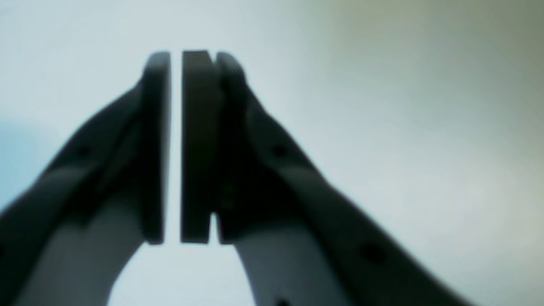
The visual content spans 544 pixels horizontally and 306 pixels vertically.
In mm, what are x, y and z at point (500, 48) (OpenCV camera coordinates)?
(98, -47, 212)

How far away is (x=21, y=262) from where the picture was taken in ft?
0.18

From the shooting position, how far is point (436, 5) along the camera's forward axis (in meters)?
0.21

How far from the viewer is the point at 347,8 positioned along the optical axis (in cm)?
20.7

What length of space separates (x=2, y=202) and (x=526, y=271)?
0.689 feet

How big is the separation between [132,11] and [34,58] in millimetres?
50

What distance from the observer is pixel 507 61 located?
0.694 feet

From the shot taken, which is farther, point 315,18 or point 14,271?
point 315,18

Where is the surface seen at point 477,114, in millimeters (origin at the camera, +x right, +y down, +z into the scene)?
(84, -17, 206)

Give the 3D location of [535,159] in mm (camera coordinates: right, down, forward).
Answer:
(105, 2, 205)

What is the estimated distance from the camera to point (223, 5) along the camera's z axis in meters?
0.20

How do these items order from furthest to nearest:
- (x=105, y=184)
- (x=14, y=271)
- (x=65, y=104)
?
(x=65, y=104), (x=105, y=184), (x=14, y=271)

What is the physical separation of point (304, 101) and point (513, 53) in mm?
94

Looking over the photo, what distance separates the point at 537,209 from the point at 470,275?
0.04 metres

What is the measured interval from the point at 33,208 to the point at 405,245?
15.7cm

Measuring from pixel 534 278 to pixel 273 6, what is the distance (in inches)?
5.91

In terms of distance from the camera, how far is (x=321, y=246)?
0.07 m

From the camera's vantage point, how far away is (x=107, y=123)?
87 millimetres

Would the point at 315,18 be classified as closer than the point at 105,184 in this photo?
No

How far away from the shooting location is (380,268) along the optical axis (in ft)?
0.22

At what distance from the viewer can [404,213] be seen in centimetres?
19.5

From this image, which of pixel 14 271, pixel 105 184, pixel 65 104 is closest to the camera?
pixel 14 271
